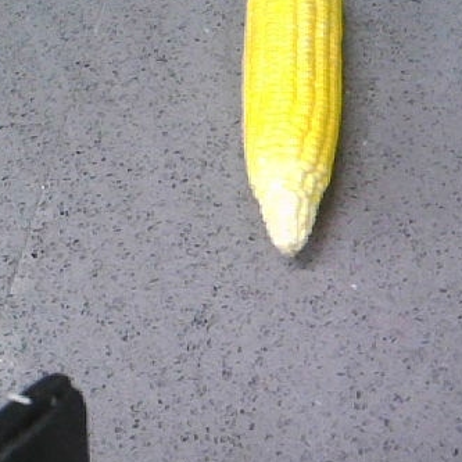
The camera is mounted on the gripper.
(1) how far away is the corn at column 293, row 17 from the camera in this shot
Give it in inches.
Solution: Approximately 12.9 in.
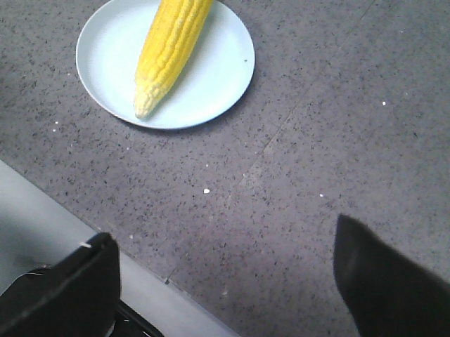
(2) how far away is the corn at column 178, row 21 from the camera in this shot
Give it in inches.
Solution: Approximately 13.3 in.
